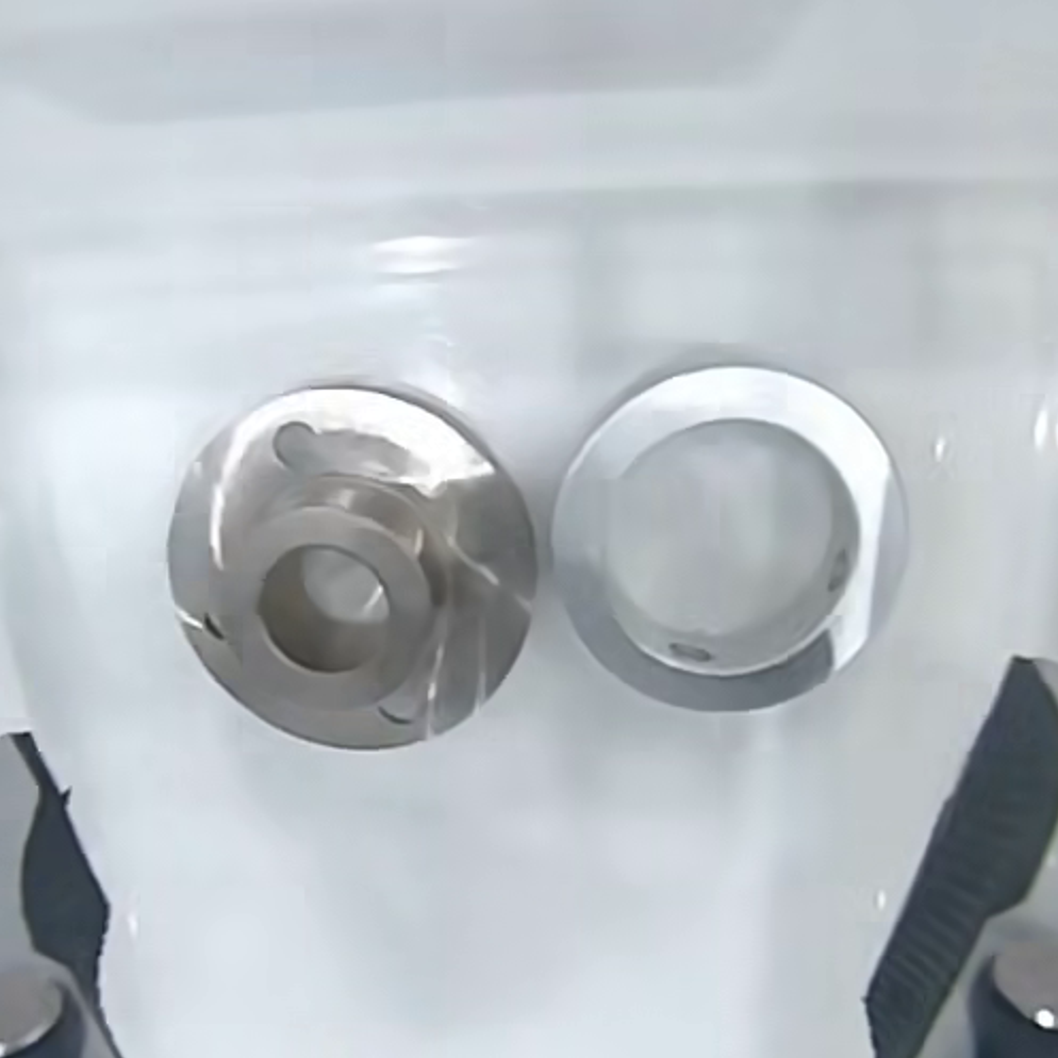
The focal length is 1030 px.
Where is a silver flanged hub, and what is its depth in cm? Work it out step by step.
Location: (352, 552)
Endpoints: (170, 526), (532, 607)
Span in pixels = sqrt((532 - 170)^2 + (607 - 526)^2) = 371 px
True span: about 5.7 cm
Depth = focal length * true span / span in pixels = 1030 * 5.7 / 371 = 15.8 cm
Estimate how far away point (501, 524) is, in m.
0.158
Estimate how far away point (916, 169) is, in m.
0.138
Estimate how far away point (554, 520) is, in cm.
15.6
